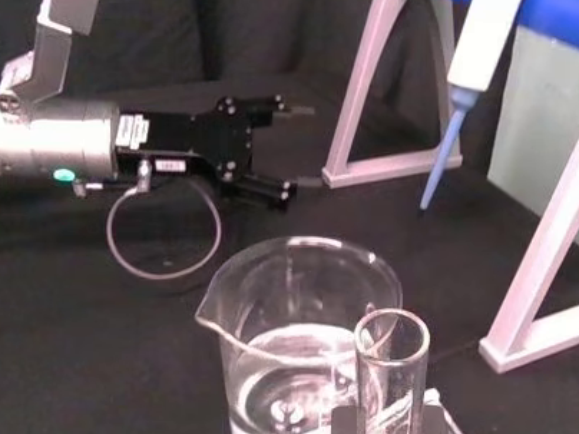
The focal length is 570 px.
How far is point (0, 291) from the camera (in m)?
0.44
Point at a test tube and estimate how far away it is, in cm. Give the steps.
Position in the image: (384, 391)
Opposite edges: (360, 423), (420, 423)
Span in the image = 420 − 360 = 60 px
True span ≈ 1.5 cm
Depth = focal length × true span / span in the image = 570 × 1.5 / 60 = 14.2 cm
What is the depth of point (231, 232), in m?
0.52
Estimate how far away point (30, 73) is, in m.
0.35
